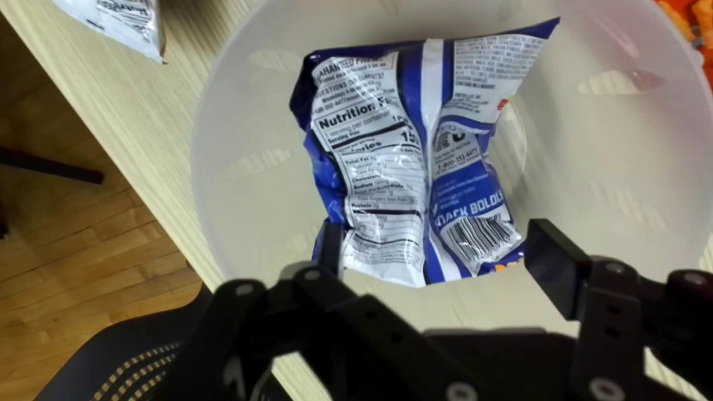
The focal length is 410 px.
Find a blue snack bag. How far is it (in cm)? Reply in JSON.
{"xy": [397, 103], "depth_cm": 17.2}
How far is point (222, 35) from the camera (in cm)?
23.9
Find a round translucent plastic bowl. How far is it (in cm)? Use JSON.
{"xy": [602, 148], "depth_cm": 22.1}
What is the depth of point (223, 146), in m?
0.19
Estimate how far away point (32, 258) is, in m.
1.42
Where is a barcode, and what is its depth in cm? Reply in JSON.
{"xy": [479, 235], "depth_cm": 21.1}
